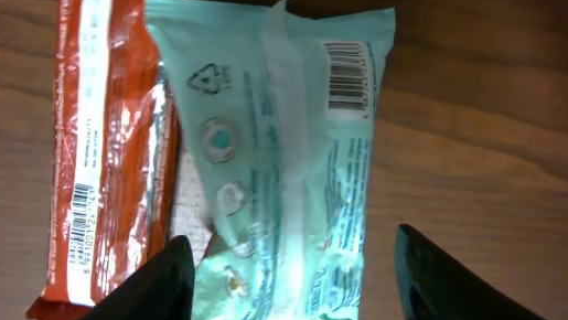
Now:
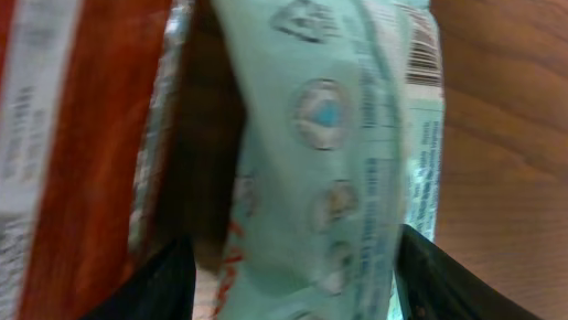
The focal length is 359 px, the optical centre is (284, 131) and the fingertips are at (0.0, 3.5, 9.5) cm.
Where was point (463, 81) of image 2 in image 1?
[452, 92]
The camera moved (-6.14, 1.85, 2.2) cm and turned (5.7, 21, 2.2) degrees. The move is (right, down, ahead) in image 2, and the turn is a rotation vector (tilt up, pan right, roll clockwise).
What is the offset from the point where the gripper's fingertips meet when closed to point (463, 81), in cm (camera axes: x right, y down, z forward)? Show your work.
In image 1: (452, 92)
Lens distortion: small
With the camera's turn undone = (452, 92) rotated by (-5.7, -21, -2.2) degrees = (308, 127)
Parallax in x = 308 − 463 = -155 px
Pixels from centre = 308 − 284 = 24 px
Depth = (focal length × move right − pixels from centre × move ahead) ÷ parallax = (359 × (-6.14) − 24 × 2.2) ÷ (-155) = (-2204.26 − 52.8) ÷ (-155) = -2257.06 ÷ (-155) = 14.6 cm
Right of the camera = (x − centre x) × depth ÷ focal length = (463 − 284) × 14.6 ÷ 359 = 7.3 cm
Down from the camera = (y − centre y) × depth ÷ focal length = (81 − 131) × 14.6 ÷ 359 = -2.0 cm
From the fingertips = (right, down, depth) − fingertips = (7.3, -2.0, 14.6) − (0.0, 3.5, 9.5) = (7.3, -5.5, 5.1) cm
If I closed now, would that point be between the fingertips? no
